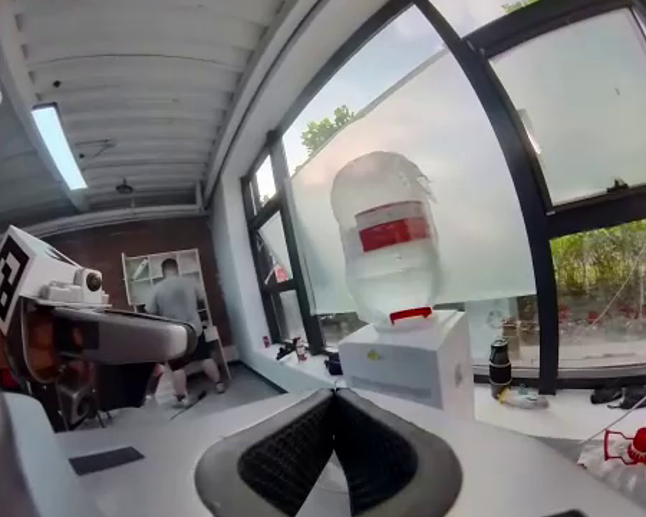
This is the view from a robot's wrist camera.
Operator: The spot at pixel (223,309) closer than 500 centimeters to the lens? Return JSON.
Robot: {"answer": true}
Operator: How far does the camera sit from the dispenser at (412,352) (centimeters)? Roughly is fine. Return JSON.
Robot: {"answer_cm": 43}
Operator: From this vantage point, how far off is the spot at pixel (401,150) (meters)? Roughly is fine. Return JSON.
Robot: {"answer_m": 1.10}
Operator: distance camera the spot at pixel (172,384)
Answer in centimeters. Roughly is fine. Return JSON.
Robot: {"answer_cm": 193}
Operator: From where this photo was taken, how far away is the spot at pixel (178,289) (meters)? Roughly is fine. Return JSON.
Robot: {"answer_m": 2.09}
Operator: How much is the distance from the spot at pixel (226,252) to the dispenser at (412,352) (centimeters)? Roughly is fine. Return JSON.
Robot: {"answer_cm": 273}
